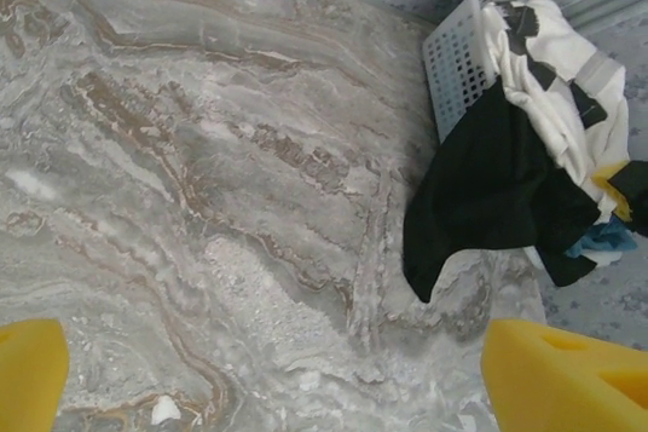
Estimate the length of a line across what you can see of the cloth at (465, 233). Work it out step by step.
Physical size ≈ 19.6 cm
Endpoints: (406, 279), (555, 165)
Apparent size = sqrt((555 - 406)^2 + (279 - 165)^2) = 188 px
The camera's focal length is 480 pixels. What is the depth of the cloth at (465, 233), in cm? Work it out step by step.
Distance = focal length * physical size / apparent size = 480 * 19.6 / 188 = 50.0 cm
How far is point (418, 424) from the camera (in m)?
0.47
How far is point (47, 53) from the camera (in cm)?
33.9
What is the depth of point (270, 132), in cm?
44.7
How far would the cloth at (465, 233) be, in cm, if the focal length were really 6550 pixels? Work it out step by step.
Distance = focal length * physical size / apparent size = 6550 * 19.6 / 188 = 682.9 cm
